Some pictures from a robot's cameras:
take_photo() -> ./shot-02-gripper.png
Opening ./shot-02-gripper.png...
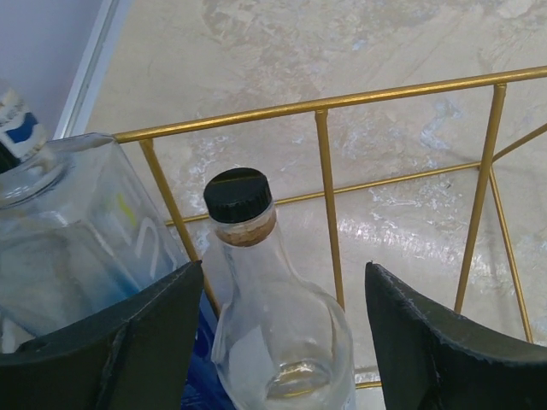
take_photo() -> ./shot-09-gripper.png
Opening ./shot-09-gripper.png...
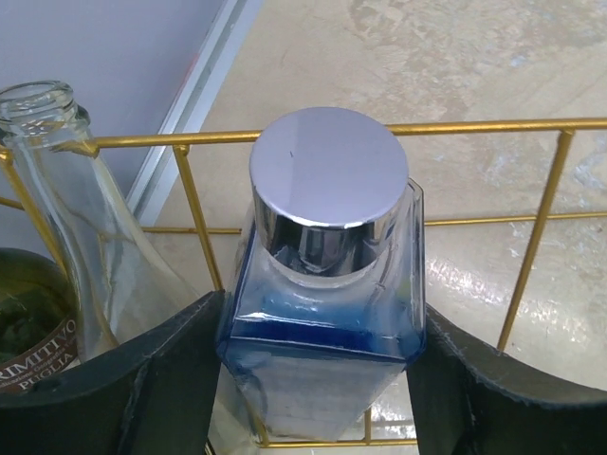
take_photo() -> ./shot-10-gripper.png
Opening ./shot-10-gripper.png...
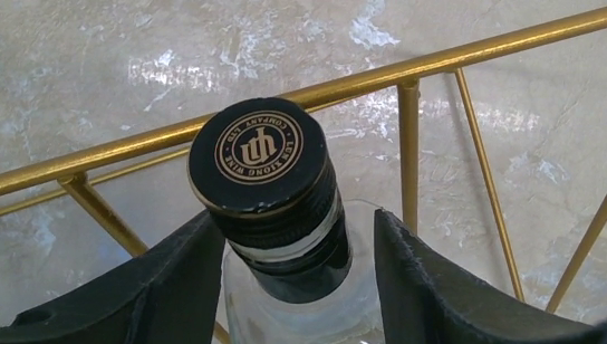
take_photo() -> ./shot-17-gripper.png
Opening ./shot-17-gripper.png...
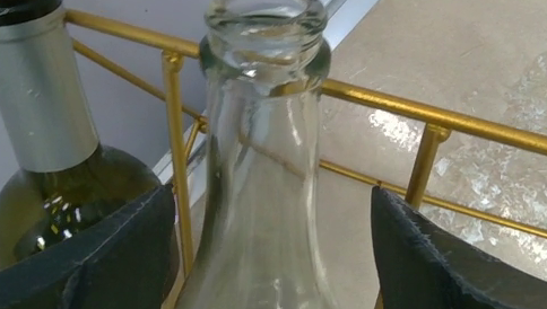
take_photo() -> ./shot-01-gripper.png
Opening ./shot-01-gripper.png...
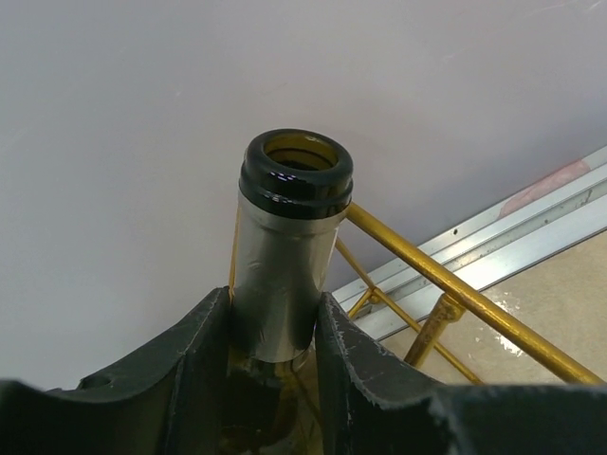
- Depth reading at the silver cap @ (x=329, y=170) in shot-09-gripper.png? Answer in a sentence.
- The z-distance from the camera to the silver cap @ (x=329, y=170) in shot-09-gripper.png is 86 millimeters.
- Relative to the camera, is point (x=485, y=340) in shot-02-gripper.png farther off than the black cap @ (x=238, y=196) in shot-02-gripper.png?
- No.
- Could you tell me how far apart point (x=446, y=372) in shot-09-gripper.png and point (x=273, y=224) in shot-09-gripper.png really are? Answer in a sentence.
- The estimated distance from point (x=273, y=224) in shot-09-gripper.png to point (x=446, y=372) in shot-09-gripper.png is 49 millimeters.
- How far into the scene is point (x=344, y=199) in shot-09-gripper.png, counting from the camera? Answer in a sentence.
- The scene depth at point (x=344, y=199) in shot-09-gripper.png is 82 millimeters.
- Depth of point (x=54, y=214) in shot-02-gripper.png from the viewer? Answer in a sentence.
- Relative to the camera, point (x=54, y=214) in shot-02-gripper.png sits at a depth of 134 millimeters.
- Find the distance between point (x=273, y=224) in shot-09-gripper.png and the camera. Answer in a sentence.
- The range from the camera to point (x=273, y=224) in shot-09-gripper.png is 86 millimeters.
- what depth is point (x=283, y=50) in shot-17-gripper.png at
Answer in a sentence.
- In camera coordinates, point (x=283, y=50) in shot-17-gripper.png has a depth of 111 millimeters.
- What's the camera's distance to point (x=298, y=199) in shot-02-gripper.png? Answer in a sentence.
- The picture puts point (x=298, y=199) in shot-02-gripper.png at a depth of 362 millimeters.
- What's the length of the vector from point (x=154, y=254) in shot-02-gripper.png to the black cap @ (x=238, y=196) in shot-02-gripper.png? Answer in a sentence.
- As the crow flies, point (x=154, y=254) in shot-02-gripper.png to the black cap @ (x=238, y=196) in shot-02-gripper.png is 61 millimeters.
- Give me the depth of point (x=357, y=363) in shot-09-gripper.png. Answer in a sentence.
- The z-distance from the camera to point (x=357, y=363) in shot-09-gripper.png is 103 millimeters.
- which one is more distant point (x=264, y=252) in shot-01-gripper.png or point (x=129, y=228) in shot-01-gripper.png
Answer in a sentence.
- Between point (x=129, y=228) in shot-01-gripper.png and point (x=264, y=252) in shot-01-gripper.png, the one that lies farther from the camera is point (x=129, y=228) in shot-01-gripper.png.
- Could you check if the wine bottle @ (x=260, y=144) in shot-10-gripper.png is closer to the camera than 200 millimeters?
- Yes.
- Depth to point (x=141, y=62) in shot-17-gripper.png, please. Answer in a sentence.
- The z-distance from the camera to point (x=141, y=62) in shot-17-gripper.png is 285 millimeters.
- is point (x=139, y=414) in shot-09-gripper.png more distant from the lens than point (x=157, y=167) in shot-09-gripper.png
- No.
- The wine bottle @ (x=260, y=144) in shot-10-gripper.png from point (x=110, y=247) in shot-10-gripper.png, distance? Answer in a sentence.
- The Euclidean distance from the wine bottle @ (x=260, y=144) in shot-10-gripper.png to point (x=110, y=247) in shot-10-gripper.png measures 263 millimeters.
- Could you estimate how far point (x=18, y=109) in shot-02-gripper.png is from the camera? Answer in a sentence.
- The scene depth at point (x=18, y=109) in shot-02-gripper.png is 131 millimeters.
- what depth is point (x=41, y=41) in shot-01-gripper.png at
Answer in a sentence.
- Point (x=41, y=41) in shot-01-gripper.png appears at a camera distance of 111 millimeters.
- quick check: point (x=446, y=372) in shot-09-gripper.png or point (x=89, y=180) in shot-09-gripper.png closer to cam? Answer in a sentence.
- Comparing point (x=446, y=372) in shot-09-gripper.png with point (x=89, y=180) in shot-09-gripper.png, the nearer to the camera is point (x=446, y=372) in shot-09-gripper.png.
